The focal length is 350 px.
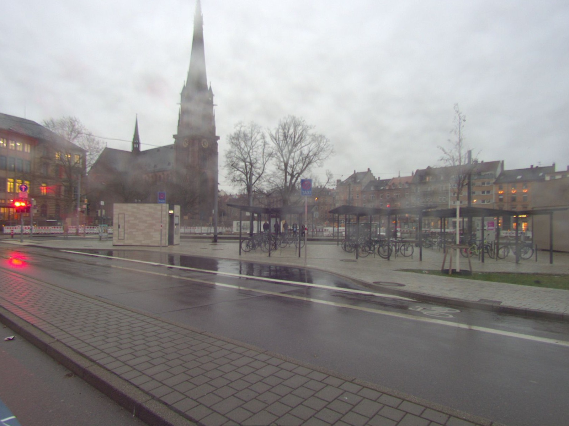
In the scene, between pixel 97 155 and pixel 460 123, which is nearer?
pixel 460 123

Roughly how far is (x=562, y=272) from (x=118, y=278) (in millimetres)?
23157

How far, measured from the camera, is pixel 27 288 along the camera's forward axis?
22.4ft

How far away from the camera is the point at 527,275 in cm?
1387

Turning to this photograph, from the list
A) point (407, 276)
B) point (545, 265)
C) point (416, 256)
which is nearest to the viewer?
point (407, 276)

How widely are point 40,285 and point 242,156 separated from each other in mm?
59197

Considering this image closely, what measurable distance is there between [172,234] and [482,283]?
19.2 m

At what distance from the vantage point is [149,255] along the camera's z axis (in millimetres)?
22725

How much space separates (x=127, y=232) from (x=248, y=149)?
47164 mm

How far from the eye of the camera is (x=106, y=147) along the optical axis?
6594 centimetres

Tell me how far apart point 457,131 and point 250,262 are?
8990 mm

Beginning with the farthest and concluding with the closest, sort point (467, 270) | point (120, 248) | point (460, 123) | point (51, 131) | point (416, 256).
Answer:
point (51, 131)
point (120, 248)
point (416, 256)
point (467, 270)
point (460, 123)

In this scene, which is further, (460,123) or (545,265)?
(545,265)

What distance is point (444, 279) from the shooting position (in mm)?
10712

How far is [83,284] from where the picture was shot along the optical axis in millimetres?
38066

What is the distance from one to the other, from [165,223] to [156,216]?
29.3 inches

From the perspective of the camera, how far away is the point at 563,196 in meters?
23.5

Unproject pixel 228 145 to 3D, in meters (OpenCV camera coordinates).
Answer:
(-9.98, -11.58, 62.05)

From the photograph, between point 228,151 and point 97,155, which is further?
point 228,151

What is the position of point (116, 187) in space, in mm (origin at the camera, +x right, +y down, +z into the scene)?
(-31666, -4645, 64703)

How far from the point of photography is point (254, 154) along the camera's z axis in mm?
71268

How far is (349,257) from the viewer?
18.5 meters

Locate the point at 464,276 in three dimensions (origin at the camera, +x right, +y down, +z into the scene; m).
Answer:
(5.85, 2.02, 12.03)
